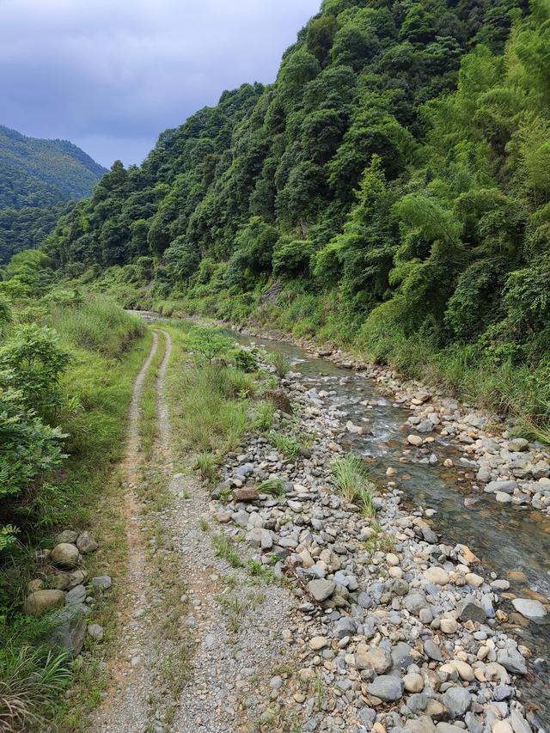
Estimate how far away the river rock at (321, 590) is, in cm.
427.7
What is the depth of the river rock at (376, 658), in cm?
350.4
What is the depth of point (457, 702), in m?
3.244
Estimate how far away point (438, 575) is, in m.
4.828
